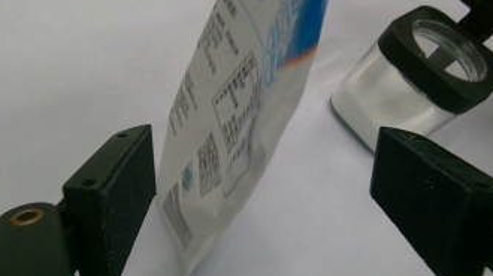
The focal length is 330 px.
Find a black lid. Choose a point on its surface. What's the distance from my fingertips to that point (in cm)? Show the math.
Where the fingertips would meet: pixel (260, 147), depth ≈ 11.2 cm
Black lid: pixel (456, 94), depth ≈ 19.0 cm
Ahead = object depth - fingertip depth = 19.0 - 11.2 = 7.8 cm
Right of the fingertips ≈ 12.3 cm
Down from the fingertips ≈ -3.0 cm
Distance = √(ahead² + right² + down²) = √(7.8² + 12.3² + (-3.0)²) = 14.9 cm
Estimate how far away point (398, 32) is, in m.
0.203
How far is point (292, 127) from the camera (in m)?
0.247
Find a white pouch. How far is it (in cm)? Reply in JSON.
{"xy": [244, 82], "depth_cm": 10.9}
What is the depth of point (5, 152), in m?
0.178
